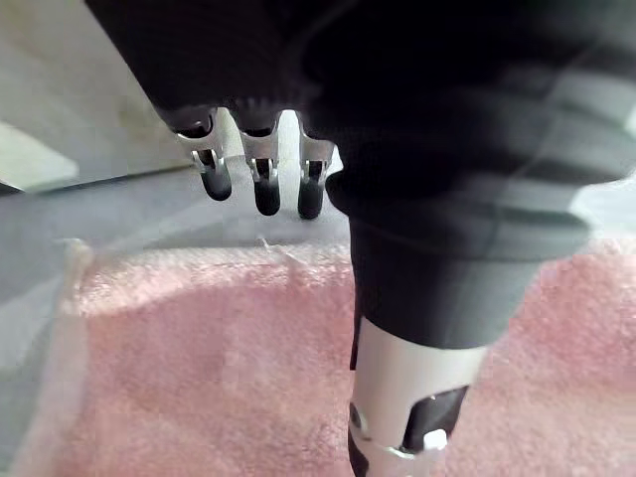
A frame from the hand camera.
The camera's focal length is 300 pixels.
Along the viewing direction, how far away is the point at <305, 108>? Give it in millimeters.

66 mm

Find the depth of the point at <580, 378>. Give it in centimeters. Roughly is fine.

13 cm

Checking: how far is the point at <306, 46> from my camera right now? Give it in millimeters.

54 mm

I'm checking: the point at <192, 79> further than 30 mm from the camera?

Yep

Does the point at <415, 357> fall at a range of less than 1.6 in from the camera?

Nope

